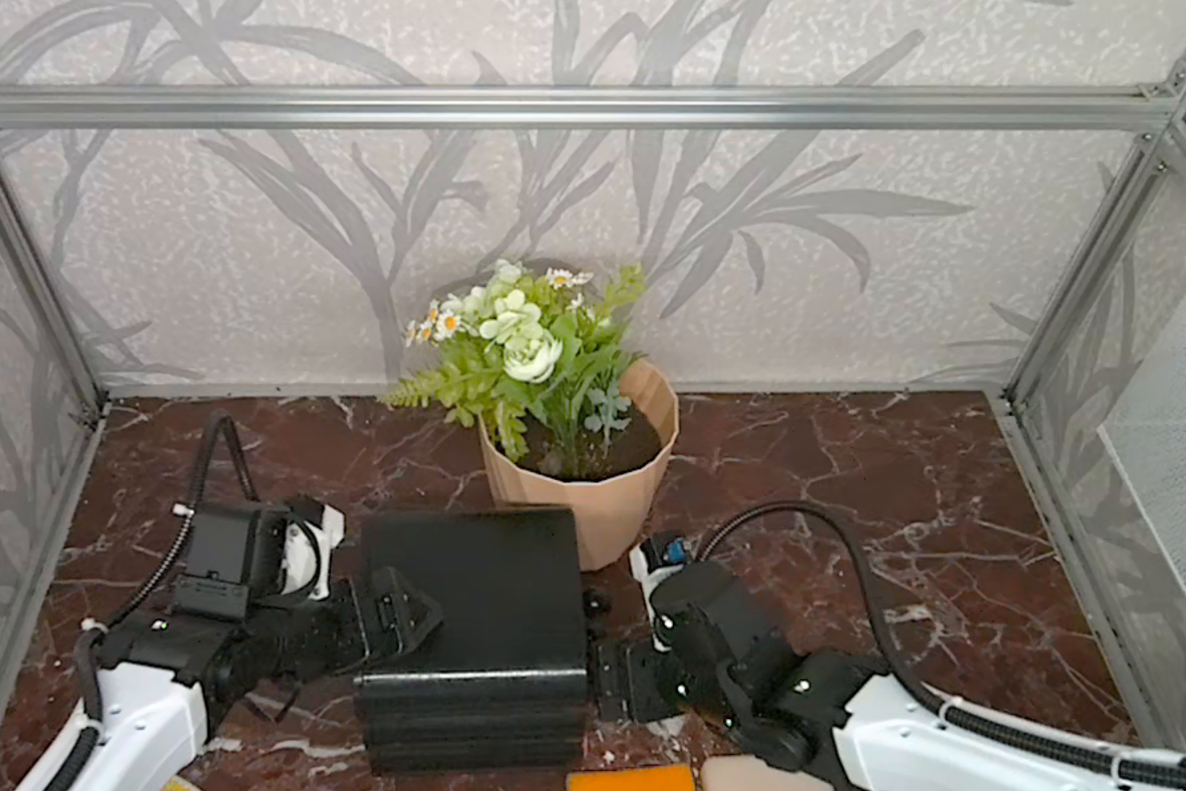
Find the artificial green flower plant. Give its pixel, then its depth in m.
(543, 359), 0.837 m
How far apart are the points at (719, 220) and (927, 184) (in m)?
0.222
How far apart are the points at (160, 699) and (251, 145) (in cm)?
66.0
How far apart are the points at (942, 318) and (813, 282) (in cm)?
18.3
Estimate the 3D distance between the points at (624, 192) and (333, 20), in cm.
34.6
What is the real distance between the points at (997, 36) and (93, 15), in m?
0.852
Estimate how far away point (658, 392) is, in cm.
100.8
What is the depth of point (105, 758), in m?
0.510
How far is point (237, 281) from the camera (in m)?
1.146
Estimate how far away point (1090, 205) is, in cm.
107.0
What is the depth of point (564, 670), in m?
0.781
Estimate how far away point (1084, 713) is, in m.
0.962
